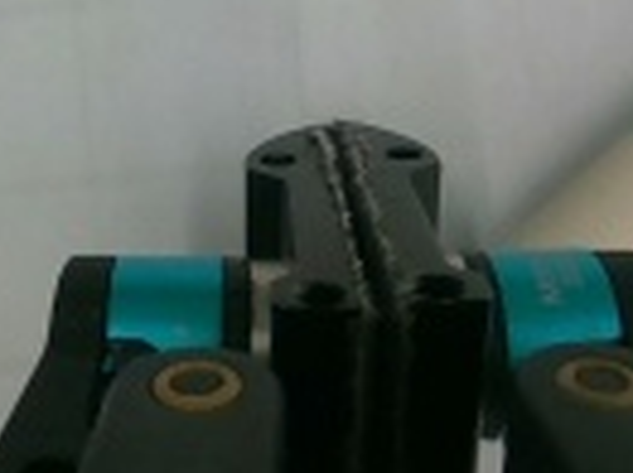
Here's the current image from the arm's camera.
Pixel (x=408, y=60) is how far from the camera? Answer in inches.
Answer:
4.4
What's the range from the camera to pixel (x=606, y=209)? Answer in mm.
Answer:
113
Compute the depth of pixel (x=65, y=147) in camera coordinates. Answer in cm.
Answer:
11.3
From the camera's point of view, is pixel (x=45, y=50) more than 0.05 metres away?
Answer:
yes
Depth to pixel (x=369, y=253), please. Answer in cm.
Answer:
8.1
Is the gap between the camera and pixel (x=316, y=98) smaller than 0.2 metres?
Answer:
yes
